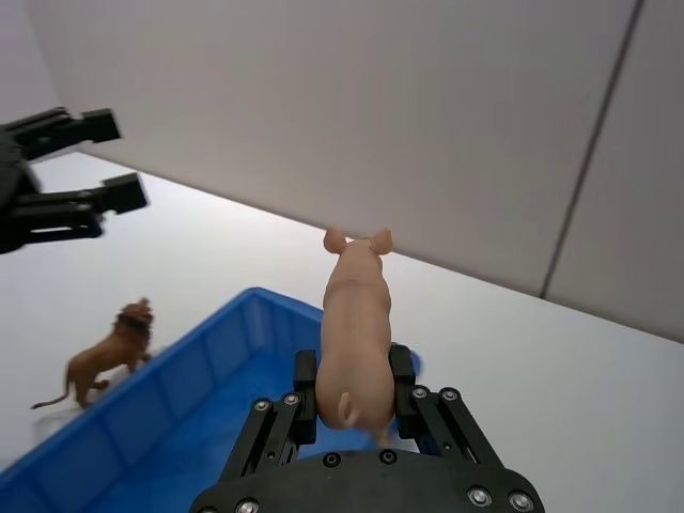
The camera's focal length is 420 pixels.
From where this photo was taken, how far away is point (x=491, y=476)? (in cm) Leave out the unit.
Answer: 9.8
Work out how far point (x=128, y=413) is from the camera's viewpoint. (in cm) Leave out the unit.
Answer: 30.5
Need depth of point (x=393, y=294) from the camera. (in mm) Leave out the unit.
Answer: 499
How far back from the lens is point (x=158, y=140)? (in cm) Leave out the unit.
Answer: 74.4
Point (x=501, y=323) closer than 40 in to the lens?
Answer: yes
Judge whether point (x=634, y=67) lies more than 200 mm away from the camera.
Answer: yes
